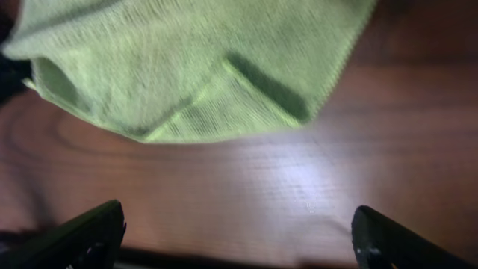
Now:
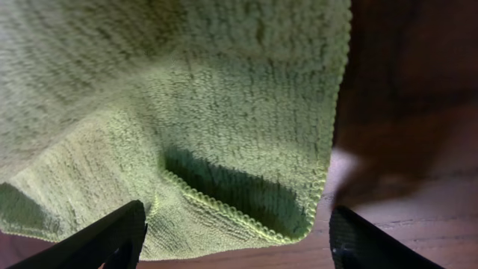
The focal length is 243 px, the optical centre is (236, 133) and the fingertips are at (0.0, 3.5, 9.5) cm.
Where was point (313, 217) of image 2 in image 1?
[315, 114]
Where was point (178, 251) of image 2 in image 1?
[205, 134]
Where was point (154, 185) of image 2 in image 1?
[204, 83]
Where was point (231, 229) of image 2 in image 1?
[262, 111]
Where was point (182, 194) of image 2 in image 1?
[237, 82]
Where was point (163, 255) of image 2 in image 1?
[191, 137]
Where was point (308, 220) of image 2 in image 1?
[312, 115]
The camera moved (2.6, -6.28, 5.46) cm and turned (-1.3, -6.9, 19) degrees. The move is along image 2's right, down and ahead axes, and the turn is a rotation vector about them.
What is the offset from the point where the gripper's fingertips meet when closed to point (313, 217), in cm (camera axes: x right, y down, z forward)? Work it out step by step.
In image 1: (315, 114)
Lens distortion: small
With the camera's turn undone = (315, 114) rotated by (1.3, 6.9, -19) degrees = (336, 77)
Parallax in y = 77 − 217 = -140 px
Pixels from centre = 77 − 133 = -56 px
Depth = (focal length × move down − pixels from centre × move ahead) ÷ parallax = (243 × (-6.28) − (-56) × 5.46) ÷ (-140) = (-1526.04 − (-305.76)) ÷ (-140) = -1220.28 ÷ (-140) = 8.7 cm
Right of the camera = (x − centre x) × depth ÷ focal length = (313 − 236) × 8.7 ÷ 243 = 2.8 cm
Down from the camera = (y − centre y) × depth ÷ focal length = (217 − 133) × 8.7 ÷ 243 = 3.0 cm
From the fingertips = (right, down, depth) − fingertips = (2.8, 3.0, 8.7) − (0.0, 3.5, 9.5) = (2.8, -0.5, -0.8) cm
Between the fingers? maybe
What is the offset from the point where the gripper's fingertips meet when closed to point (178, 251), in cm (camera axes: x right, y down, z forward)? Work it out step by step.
In image 1: (205, 134)
Lens distortion: small
With the camera's turn undone = (205, 134) rotated by (1.3, 6.9, -19) degrees = (235, 134)
Parallax in y = 134 − 251 = -117 px
Pixels from centre = 134 − 133 = 1 px
Depth = (focal length × move down − pixels from centre × move ahead) ÷ parallax = (243 × (-6.28) − 1 × 5.46) ÷ (-117) = (-1526.04 − 5.46) ÷ (-117) = -1531.5 ÷ (-117) = 13.1 cm
Right of the camera = (x − centre x) × depth ÷ focal length = (178 − 236) × 13.1 ÷ 243 = -3.1 cm
Down from the camera = (y − centre y) × depth ÷ focal length = (251 − 133) × 13.1 ÷ 243 = 6.4 cm
From the fingertips = (right, down, depth) − fingertips = (-3.1, 6.4, 13.1) − (0.0, 3.5, 9.5) = (-3.1, 2.9, 3.6) cm
Between the fingers? no
